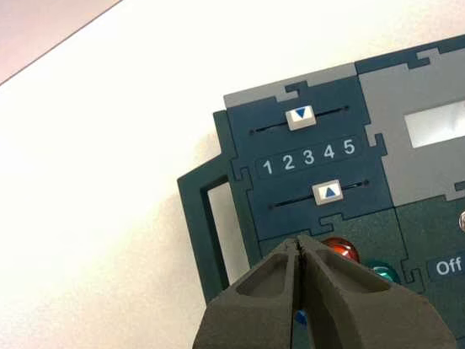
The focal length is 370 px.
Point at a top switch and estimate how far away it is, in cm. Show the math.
Position in the image: (299, 116)
Opposite edges: (288, 121), (314, 114)
Size in the image = sqrt((314 - 288)^2 + (121 - 114)^2) = 27 px
Real size: about 1.9 cm
Depth = focal length * real size / size in the image = 370 * 1.9 / 27 = 26.0 cm
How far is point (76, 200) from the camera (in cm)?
35.7
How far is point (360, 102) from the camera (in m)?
0.26
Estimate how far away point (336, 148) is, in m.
0.26
